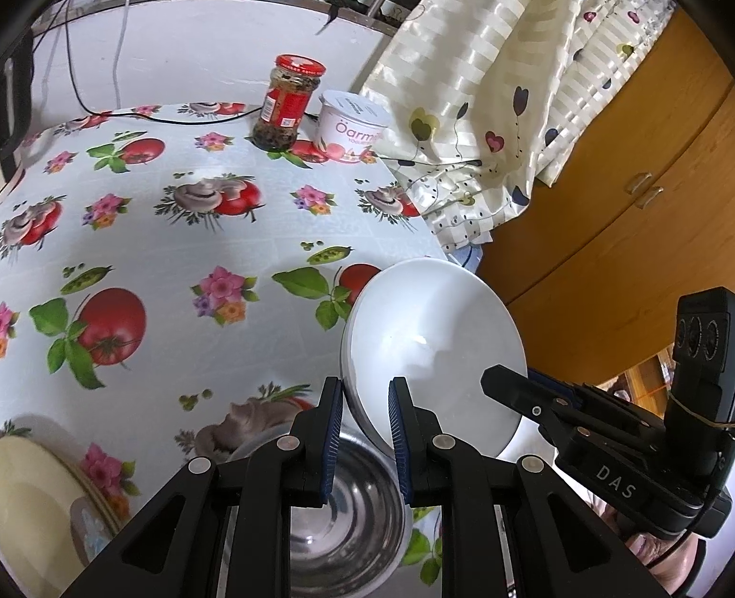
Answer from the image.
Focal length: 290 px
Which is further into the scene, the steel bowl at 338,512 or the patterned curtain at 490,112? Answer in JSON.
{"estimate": "patterned curtain"}

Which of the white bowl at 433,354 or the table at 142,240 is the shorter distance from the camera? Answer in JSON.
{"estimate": "white bowl"}

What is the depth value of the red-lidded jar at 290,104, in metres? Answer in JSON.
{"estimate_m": 0.301}

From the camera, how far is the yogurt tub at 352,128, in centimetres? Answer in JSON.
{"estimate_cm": 35.9}

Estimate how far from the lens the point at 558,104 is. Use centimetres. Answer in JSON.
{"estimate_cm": 55.4}

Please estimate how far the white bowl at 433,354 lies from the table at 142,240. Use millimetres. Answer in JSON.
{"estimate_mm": 266}

